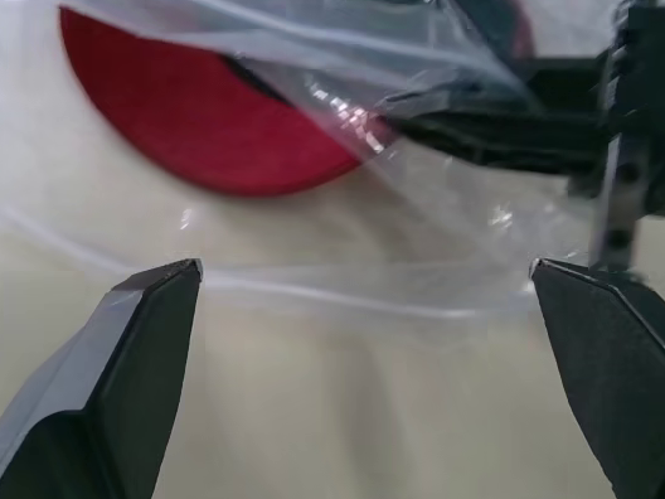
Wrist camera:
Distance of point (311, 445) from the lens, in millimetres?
roughly 144 mm
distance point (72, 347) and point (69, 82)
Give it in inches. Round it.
roughly 6 in
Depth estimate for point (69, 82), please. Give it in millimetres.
roughly 188 mm
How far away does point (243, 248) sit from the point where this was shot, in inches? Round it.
roughly 7 in
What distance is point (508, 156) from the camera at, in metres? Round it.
roughly 0.16 m
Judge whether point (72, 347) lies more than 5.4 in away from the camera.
no
